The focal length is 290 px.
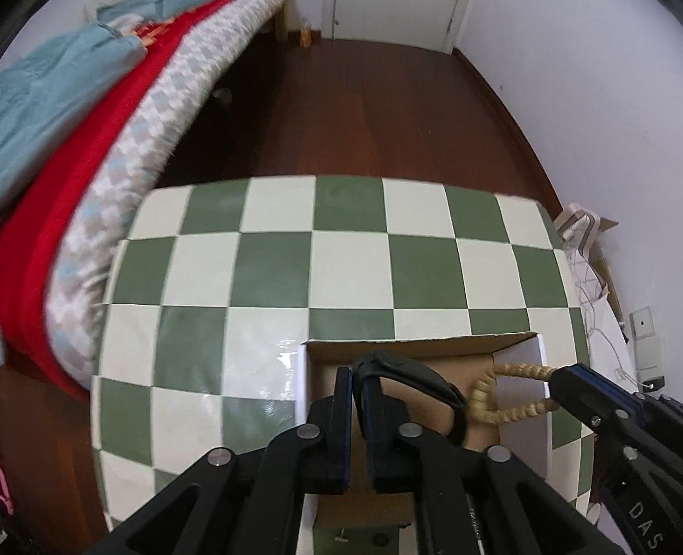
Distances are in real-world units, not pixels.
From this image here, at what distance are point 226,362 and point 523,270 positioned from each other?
32.4cm

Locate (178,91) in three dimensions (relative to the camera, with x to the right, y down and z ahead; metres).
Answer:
(-0.331, -0.385, 0.419)

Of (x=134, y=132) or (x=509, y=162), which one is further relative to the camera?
(x=509, y=162)

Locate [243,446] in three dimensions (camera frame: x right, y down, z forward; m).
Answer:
(-0.083, 0.139, 0.198)

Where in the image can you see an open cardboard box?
(398, 347)

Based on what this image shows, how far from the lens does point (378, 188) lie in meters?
0.31

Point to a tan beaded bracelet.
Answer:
(505, 393)

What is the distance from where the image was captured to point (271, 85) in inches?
45.35

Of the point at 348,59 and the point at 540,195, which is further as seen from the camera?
the point at 348,59

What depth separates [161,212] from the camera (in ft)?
0.94

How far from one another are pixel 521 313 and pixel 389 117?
3.548ft

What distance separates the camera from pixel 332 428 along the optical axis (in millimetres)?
81

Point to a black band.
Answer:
(426, 384)

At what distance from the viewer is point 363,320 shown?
0.25 m

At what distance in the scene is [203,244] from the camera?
0.27 metres

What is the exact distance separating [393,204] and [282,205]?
0.390ft

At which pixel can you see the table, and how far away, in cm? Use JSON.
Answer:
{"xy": [351, 263], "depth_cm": 27.1}

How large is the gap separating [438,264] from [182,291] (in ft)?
0.84

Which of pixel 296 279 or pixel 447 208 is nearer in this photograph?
pixel 296 279

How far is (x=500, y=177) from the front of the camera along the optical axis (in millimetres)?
982

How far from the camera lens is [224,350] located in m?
0.23
